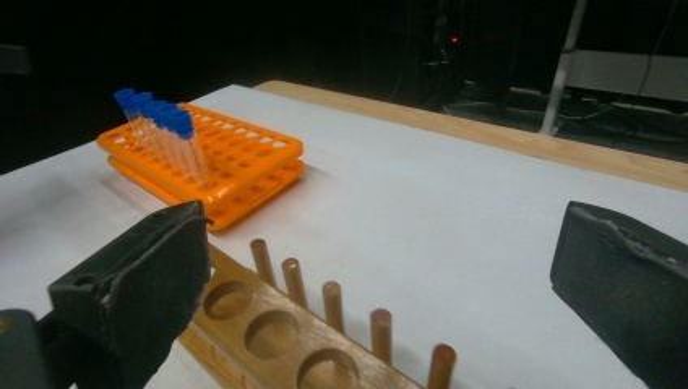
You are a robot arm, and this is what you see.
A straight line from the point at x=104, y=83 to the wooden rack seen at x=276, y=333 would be 1.14 metres long.
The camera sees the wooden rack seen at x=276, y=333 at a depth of 0.15 metres.
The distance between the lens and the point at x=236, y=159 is 0.36 metres.
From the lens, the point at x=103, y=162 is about 0.47 metres away.
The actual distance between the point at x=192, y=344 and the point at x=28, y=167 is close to 0.44 metres.
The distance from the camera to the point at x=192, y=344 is 0.22 metres.
